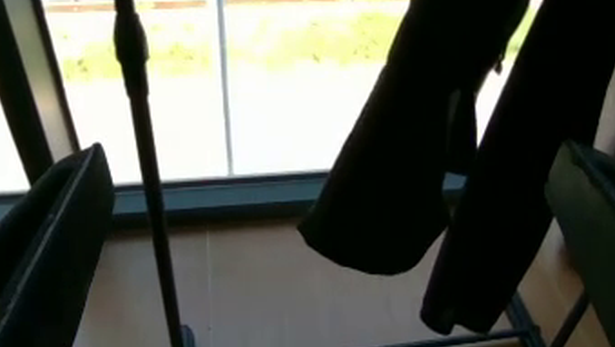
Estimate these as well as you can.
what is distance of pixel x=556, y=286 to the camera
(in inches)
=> 57.9in.
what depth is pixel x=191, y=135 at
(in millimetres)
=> 1461mm.
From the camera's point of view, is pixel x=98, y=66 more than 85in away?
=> Nope.
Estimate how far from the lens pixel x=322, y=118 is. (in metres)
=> 1.475m.
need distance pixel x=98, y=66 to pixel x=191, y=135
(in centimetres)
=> 27.8cm.
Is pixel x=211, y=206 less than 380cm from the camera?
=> Yep.
